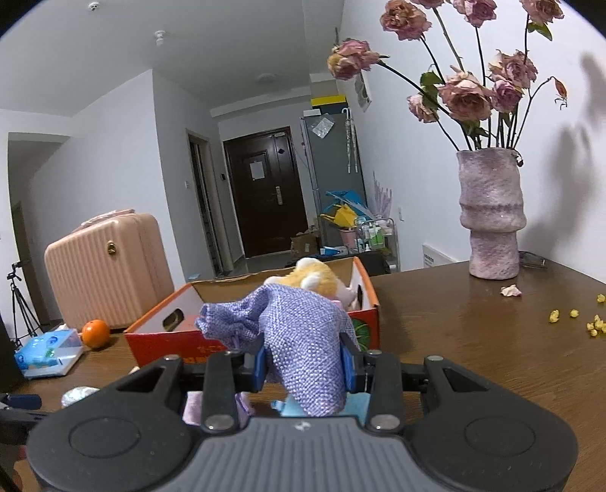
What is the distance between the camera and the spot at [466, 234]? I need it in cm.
93.6 centimeters
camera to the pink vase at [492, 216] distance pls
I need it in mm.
397 millimeters
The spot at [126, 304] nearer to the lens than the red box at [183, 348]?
no
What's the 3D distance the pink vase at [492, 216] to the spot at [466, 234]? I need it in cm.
61.5 centimeters
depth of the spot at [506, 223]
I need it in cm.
38.6 centimeters
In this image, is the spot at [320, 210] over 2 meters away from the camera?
yes
